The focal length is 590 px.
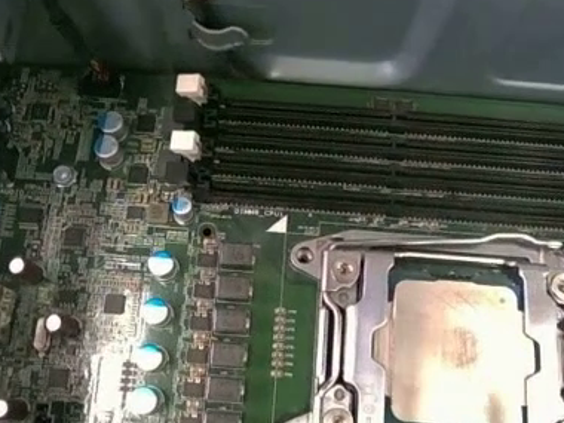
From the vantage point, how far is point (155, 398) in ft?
0.547

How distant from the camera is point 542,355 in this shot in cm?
17.5

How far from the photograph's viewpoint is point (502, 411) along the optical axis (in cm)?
16.9

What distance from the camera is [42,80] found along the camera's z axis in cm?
20.7

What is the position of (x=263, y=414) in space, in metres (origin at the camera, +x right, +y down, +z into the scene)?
(-0.006, 0.061, 0.174)

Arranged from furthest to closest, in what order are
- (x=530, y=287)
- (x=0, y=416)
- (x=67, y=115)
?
(x=67, y=115)
(x=530, y=287)
(x=0, y=416)

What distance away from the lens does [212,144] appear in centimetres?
19.2

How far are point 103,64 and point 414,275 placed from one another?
0.402 ft

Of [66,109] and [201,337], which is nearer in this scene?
[201,337]

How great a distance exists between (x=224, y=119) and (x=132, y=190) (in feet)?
0.128

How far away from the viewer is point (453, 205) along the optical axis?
19.5 cm

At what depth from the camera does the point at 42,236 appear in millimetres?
190

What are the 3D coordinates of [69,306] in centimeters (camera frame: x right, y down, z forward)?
(-6.7, 3.0, 18.3)

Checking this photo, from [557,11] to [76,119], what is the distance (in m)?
0.154

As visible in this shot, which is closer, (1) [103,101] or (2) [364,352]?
(2) [364,352]

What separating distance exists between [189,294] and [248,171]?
0.045 meters

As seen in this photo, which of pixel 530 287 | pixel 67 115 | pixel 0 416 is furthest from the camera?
pixel 67 115

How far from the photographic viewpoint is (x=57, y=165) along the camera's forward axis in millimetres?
198

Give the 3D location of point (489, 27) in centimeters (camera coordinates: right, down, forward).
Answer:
(6.1, -5.4, 17.8)

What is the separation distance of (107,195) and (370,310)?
0.093 meters

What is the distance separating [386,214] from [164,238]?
7.3 centimetres

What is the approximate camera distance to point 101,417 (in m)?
0.172
